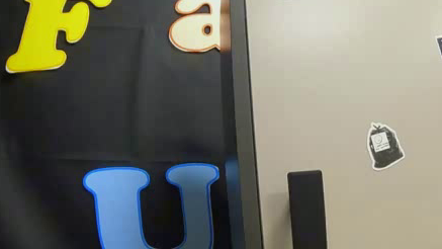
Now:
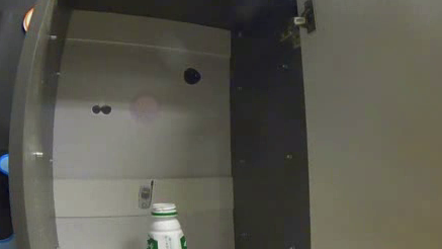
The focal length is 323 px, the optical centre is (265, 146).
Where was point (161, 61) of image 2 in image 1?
hidden
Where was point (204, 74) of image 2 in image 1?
hidden
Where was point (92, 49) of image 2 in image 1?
hidden
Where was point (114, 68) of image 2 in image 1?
hidden
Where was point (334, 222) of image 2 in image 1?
out of view
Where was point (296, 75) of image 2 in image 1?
out of view
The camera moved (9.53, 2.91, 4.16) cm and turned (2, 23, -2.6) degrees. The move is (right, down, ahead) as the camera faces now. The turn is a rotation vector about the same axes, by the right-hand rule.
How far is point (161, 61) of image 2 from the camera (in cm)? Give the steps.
Match in image 1: hidden, so can't triangulate
Depth by eye ≈ 62.1 cm
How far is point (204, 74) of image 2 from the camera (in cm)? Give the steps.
Match in image 1: hidden, so can't triangulate
Depth by eye ≈ 66.6 cm
